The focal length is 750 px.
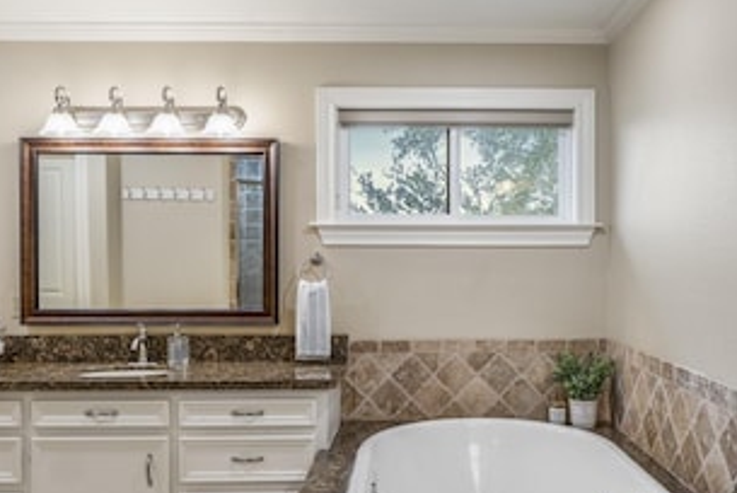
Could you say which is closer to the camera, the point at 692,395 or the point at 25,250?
the point at 692,395

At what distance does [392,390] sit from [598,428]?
1017 mm

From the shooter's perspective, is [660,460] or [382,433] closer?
[660,460]

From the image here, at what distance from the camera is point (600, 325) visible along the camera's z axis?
12.3ft

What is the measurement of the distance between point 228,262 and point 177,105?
33.1 inches

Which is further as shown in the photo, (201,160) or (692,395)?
(201,160)

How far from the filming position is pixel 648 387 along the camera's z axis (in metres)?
3.04

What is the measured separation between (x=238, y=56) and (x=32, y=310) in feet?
5.33

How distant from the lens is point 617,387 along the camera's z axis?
353 cm

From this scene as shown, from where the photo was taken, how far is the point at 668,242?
2840mm

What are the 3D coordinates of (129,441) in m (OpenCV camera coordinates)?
(-1.02, 0.84, 3.37)

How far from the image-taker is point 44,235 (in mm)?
3927

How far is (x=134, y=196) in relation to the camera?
3.88 metres

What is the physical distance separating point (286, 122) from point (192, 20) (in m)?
0.67

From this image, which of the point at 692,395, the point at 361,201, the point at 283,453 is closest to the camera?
the point at 692,395

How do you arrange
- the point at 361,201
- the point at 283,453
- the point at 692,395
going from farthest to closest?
the point at 361,201 > the point at 283,453 > the point at 692,395

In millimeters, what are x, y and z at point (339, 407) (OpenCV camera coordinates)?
(-128, 787, 3730)

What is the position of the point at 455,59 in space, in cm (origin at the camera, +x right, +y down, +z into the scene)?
(46, -96, 380)

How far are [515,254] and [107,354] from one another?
6.89 ft

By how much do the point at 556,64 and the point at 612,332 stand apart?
4.57 feet

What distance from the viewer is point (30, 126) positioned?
397 centimetres

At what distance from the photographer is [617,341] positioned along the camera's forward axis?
3.55 metres

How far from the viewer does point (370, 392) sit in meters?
3.78
